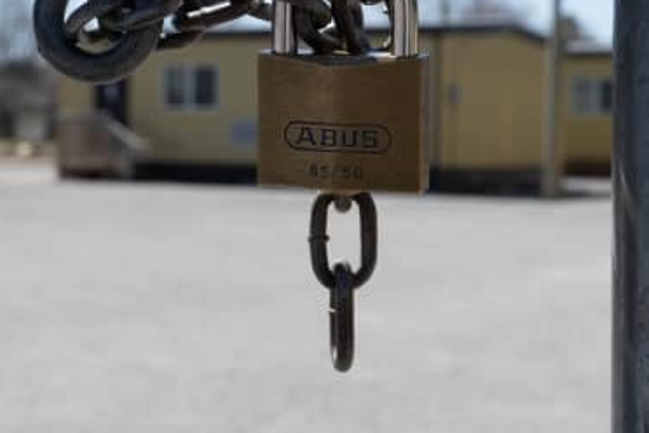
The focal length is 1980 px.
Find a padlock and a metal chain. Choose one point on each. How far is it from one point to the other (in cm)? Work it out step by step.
Padlock: pixel (346, 98), depth ≈ 58.3 cm
Metal chain: pixel (342, 271), depth ≈ 57.6 cm
Offset in the image plane ≈ 5.0 cm
Depth offset = 58.3 − 57.6 = 0.7 cm
Total distance = √(offset in the image plane² + depth offset²) = √(5.0² + 0.7²) = 5.0 cm
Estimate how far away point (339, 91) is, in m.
0.58
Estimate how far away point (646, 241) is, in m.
0.49
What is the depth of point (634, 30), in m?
0.50
